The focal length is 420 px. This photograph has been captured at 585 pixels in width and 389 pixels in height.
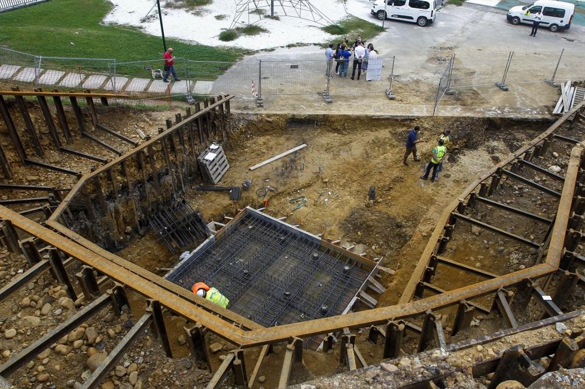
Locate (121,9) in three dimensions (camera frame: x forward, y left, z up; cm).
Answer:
(2351, 926, 1005)

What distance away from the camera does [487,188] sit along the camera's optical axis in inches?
391

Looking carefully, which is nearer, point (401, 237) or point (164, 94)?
point (401, 237)

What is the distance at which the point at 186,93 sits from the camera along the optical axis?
1510 cm

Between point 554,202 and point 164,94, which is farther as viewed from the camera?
point 164,94

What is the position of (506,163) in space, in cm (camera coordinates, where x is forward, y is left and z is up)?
(930, -491, 71)

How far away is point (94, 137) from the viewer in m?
11.4

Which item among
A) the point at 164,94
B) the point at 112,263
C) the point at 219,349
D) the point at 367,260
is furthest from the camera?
the point at 164,94

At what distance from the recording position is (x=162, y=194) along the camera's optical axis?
12.2 metres

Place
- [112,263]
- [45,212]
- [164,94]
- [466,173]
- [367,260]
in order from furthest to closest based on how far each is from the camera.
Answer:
[164,94] > [466,173] > [367,260] > [45,212] > [112,263]

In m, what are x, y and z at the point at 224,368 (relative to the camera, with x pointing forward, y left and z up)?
(4.83, 0.76, -1.97)

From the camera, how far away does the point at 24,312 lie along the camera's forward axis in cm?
646

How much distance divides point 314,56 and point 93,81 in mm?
9206

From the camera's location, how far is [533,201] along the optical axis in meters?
9.94

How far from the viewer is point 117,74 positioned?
1567cm

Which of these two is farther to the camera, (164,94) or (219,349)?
(164,94)

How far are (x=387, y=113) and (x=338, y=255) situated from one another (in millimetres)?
6048

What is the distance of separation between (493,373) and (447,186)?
8.32 metres

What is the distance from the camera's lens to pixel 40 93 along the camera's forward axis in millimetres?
9985

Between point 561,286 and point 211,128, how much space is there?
10.2 meters

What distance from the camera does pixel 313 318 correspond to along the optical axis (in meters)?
9.56

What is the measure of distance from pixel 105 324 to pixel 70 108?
8365 mm

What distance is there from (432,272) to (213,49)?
15.6 m
